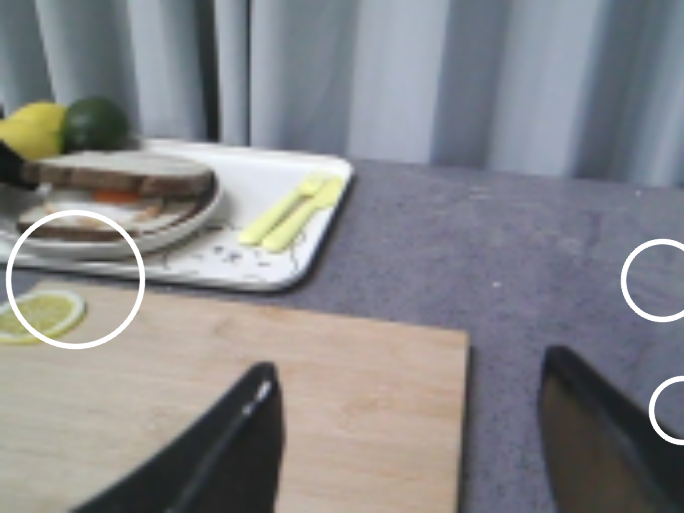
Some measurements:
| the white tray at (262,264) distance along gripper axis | 15.6in |
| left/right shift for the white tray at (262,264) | left 5.1in |
